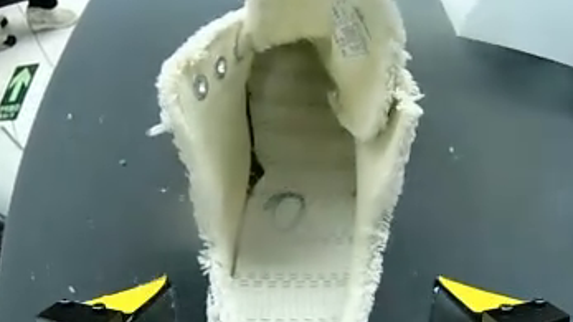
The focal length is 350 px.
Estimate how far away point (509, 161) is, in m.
0.25
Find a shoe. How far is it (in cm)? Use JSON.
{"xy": [296, 187], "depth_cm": 20.2}
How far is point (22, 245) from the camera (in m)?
0.17
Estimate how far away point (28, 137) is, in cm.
19.9
